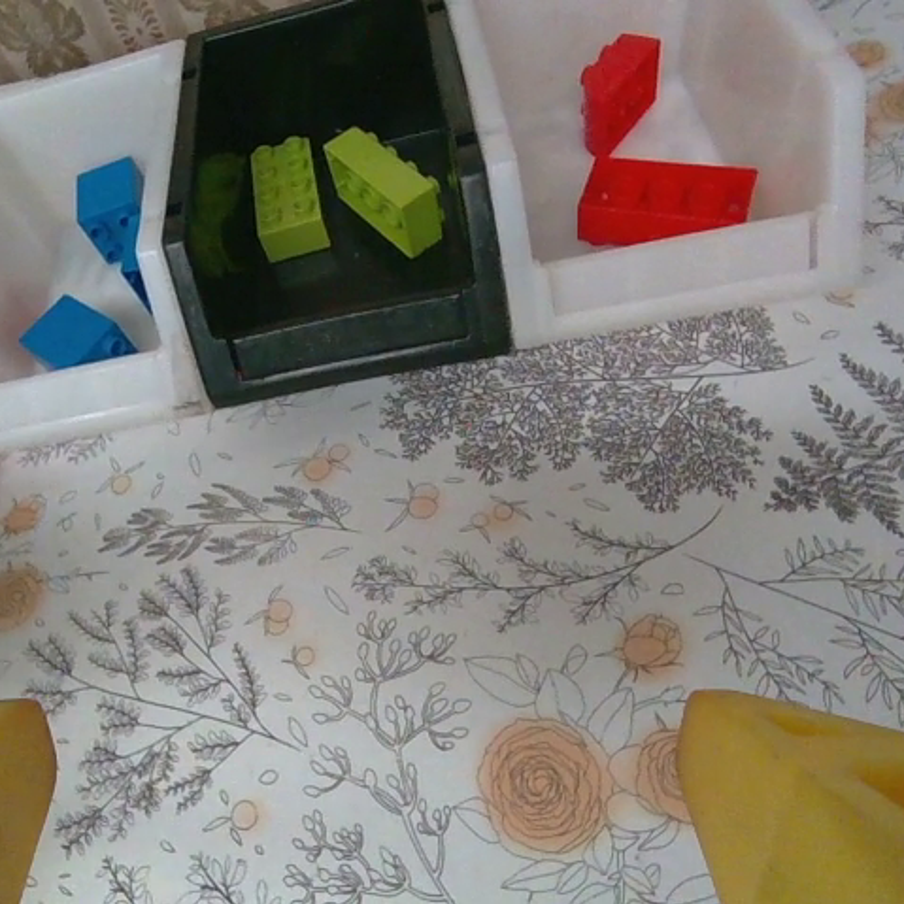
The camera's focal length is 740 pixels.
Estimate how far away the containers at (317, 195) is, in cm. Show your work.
Actual size: about 11.8 cm
Edge pixels: (165, 224), (480, 164)
Apparent size = sqrt((480 - 165)^2 + (224 - 164)^2) = 321 px
Distance from the camera = focal length * actual size / apparent size = 740 * 11.8 / 321 = 27.2 cm
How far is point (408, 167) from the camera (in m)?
0.328
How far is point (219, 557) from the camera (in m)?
0.293
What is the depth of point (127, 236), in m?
0.353
